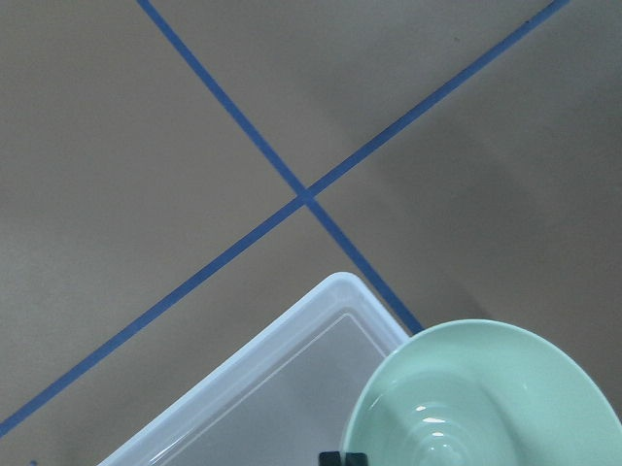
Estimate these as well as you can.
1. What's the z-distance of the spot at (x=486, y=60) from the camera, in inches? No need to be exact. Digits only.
16
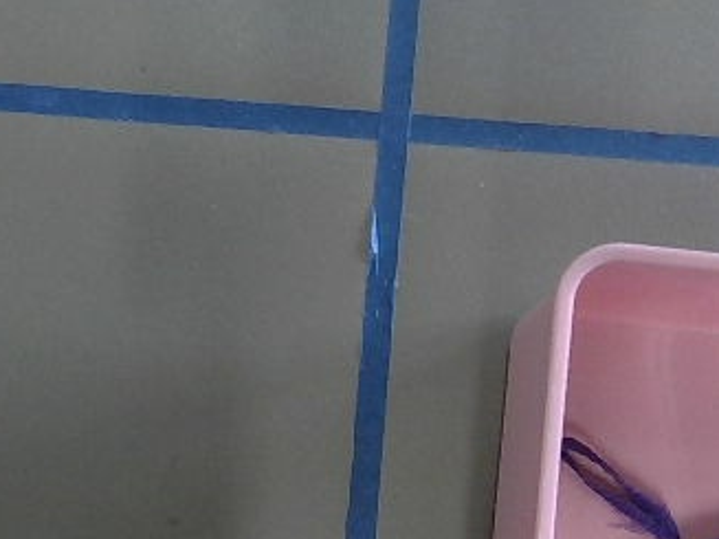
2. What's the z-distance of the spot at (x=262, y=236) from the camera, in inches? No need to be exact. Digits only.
14
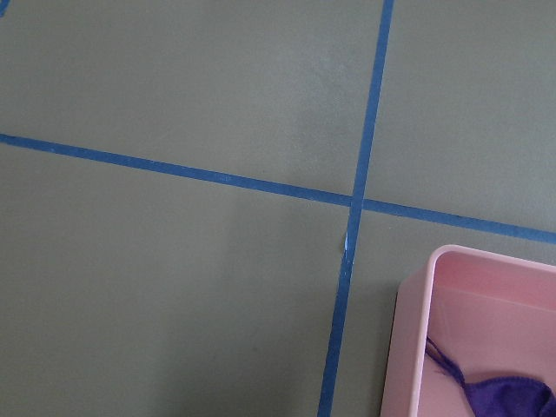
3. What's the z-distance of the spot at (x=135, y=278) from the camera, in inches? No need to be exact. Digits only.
14
